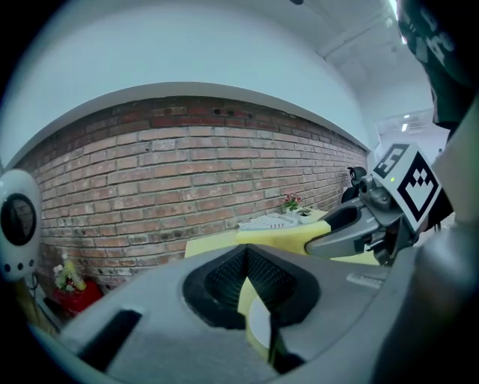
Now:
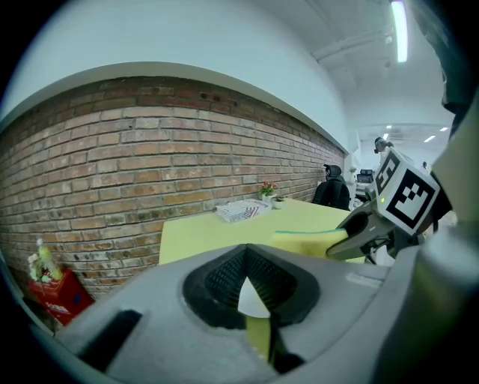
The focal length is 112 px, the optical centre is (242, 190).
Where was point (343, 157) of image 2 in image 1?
[366, 156]
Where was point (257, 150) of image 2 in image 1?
[278, 161]
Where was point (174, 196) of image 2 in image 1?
[196, 215]
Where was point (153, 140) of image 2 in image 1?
[171, 162]
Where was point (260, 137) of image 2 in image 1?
[279, 147]
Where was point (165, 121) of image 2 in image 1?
[182, 142]
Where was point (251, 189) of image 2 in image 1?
[273, 203]
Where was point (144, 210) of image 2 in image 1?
[167, 230]
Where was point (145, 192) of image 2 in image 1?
[167, 213]
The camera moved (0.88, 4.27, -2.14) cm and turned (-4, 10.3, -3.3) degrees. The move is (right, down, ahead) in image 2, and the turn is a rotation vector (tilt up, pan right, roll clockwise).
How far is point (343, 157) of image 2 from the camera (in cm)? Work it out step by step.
Same point in image 1: (366, 156)
Lens distortion: too large to triangulate
Estimated depth ≈ 217.7 cm
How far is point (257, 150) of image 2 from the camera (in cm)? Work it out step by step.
Same point in image 1: (278, 161)
Lens distortion: small
Corrected for the turn = (278, 161) rotated by (4, -10.3, 3.3) degrees = (259, 155)
Disparity in y = 155 - 150 = 5 px, too small to triangulate
Estimated depth ≈ 70.1 cm
